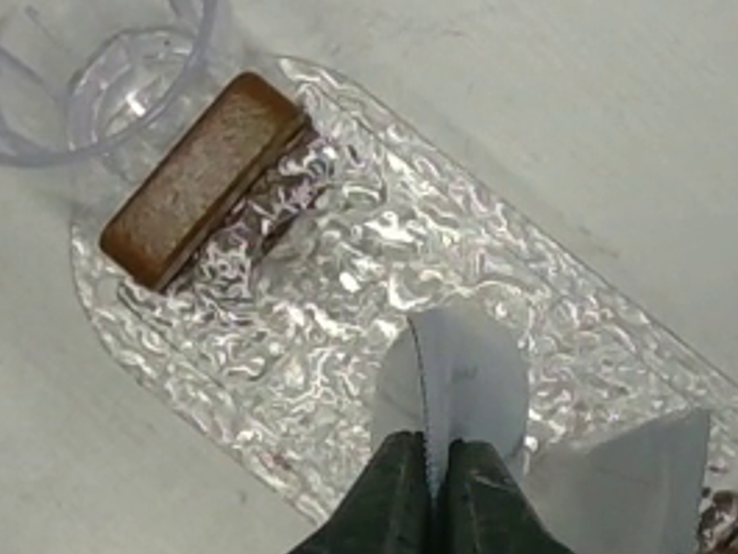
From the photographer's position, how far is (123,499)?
351mm

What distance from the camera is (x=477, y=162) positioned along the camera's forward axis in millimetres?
356

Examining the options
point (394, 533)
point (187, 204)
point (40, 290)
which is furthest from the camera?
point (40, 290)

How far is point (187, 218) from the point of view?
27.7 cm

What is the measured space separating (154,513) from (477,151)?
0.155 meters

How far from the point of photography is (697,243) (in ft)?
1.144

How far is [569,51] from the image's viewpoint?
0.358 m

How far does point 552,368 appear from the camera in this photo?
1.129ft

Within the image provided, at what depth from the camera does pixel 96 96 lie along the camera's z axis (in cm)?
36.3

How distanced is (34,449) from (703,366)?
214 mm

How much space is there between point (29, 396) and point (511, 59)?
0.189 metres

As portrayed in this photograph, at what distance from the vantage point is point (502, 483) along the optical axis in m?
0.122

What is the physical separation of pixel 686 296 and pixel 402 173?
99 mm

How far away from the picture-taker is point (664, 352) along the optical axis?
0.344m

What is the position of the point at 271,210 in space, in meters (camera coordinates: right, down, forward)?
(-0.026, -0.018, 0.306)

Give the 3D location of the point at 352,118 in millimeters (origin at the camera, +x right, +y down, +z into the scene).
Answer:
(-5, -51, 357)

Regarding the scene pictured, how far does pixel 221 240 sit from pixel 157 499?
0.315ft

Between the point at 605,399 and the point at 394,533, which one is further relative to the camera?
the point at 605,399

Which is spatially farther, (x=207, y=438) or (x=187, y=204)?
(x=207, y=438)

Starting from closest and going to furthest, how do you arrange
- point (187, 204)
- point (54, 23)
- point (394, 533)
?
point (394, 533) → point (187, 204) → point (54, 23)

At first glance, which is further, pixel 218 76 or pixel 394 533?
pixel 218 76

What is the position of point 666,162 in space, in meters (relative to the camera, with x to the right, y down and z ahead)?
(0.097, -0.037, 0.352)

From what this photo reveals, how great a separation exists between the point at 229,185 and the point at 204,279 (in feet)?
0.235
